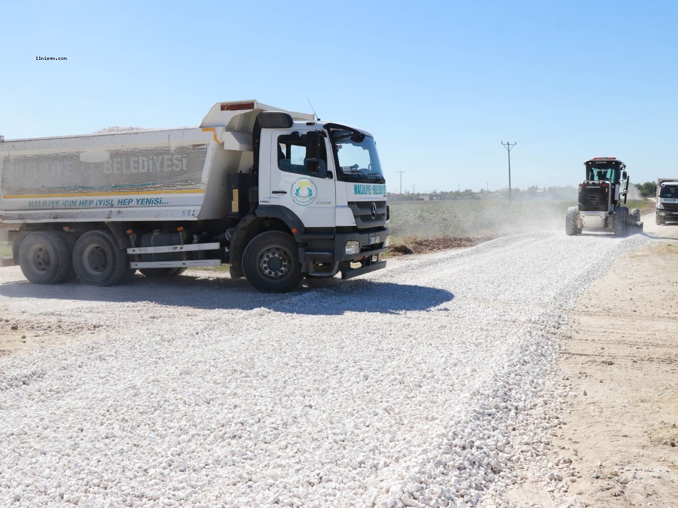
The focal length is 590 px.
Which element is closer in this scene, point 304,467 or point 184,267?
point 304,467

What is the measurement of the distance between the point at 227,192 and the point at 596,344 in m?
7.33

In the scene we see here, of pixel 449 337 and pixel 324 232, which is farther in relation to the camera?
pixel 324 232

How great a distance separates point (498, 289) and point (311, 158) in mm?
4380

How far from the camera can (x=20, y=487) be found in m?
3.71

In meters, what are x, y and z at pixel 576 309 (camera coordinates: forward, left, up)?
(9.71, -3.93, -0.92)

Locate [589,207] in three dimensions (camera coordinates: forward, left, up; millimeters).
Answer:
(25777, -10989, 2024)

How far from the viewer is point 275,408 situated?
4.94 metres

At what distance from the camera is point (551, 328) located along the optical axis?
326 inches

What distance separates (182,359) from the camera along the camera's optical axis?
21.1 feet

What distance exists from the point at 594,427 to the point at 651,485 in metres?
1.01

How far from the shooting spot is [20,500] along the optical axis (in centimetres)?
357

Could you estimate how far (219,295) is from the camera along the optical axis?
11567 mm

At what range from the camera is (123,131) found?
12.6 meters

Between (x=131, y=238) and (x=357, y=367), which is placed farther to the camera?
(x=131, y=238)

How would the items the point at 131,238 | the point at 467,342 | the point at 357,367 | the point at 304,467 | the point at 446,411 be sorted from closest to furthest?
the point at 304,467
the point at 446,411
the point at 357,367
the point at 467,342
the point at 131,238

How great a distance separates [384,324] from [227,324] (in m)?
2.20

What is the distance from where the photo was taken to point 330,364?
6.26 m

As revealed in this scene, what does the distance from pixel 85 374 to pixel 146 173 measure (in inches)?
270

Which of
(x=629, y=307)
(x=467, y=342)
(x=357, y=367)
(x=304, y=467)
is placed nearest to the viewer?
(x=304, y=467)

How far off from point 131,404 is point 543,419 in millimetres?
3540

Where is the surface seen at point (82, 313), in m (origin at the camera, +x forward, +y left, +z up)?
(9.62, 4.15, -0.96)

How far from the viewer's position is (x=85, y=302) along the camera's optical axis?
11.0 meters
